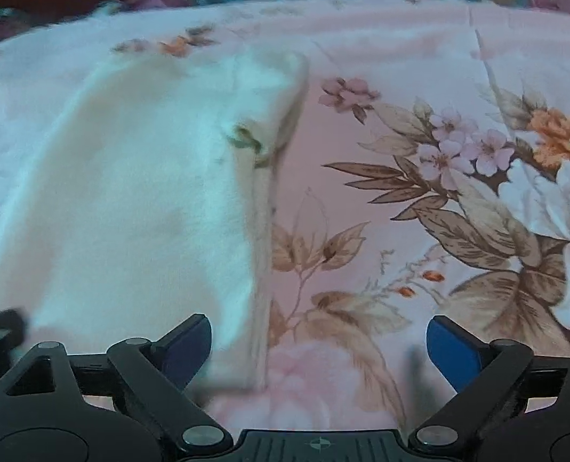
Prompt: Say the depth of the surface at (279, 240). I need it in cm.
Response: Approximately 21.7 cm

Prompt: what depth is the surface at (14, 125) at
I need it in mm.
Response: Approximately 343 mm

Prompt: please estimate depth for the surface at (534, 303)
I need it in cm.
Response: Approximately 17.2 cm

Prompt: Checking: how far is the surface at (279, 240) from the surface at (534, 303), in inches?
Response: Approximately 5.5 in

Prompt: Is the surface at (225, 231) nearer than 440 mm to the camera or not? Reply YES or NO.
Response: YES

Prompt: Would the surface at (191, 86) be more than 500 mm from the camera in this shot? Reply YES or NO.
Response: NO

